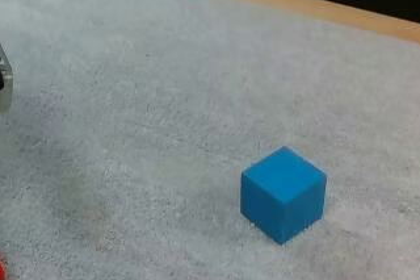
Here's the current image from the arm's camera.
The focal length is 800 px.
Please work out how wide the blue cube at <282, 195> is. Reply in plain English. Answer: Measured across, the blue cube at <282, 195> comes to 5.6 cm.
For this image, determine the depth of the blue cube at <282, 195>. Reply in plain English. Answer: From the viewpoint of this photo, the blue cube at <282, 195> is 51.3 cm away.
